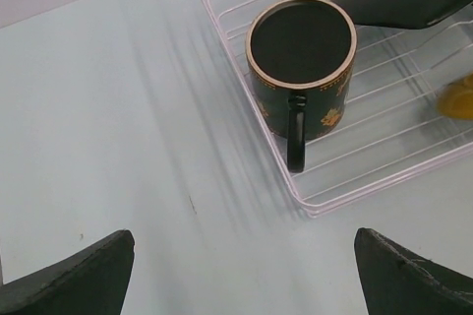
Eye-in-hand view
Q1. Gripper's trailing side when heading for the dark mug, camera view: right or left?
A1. Left

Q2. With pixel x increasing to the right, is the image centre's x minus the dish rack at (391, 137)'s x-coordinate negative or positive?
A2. Negative

